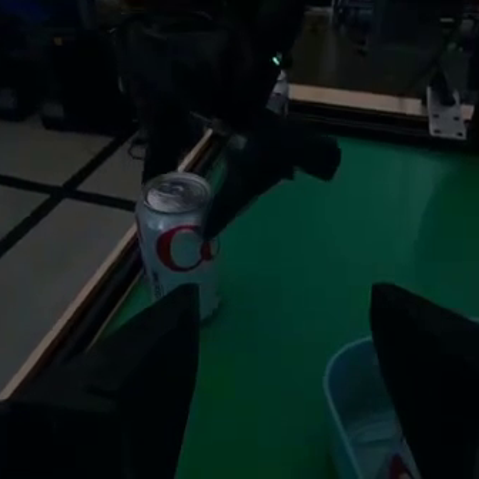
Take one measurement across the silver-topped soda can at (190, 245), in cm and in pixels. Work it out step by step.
True span ≈ 5.9 cm
Opposite edges: (141, 251), (217, 243)
Apparent span = √((217 - 141)² + (251 - 243)²) = 76 px
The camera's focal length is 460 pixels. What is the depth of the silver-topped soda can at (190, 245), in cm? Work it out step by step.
Distance from the camera = focal length · true span / apparent span = 460 · 5.9 / 76 = 35.7 cm
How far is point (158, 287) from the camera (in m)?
0.374
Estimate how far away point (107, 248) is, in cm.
174.5
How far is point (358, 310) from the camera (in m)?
0.418
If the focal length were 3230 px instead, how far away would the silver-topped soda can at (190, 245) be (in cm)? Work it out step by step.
Distance from the camera = focal length · true span / apparent span = 3230 · 5.9 / 76 = 250.8 cm
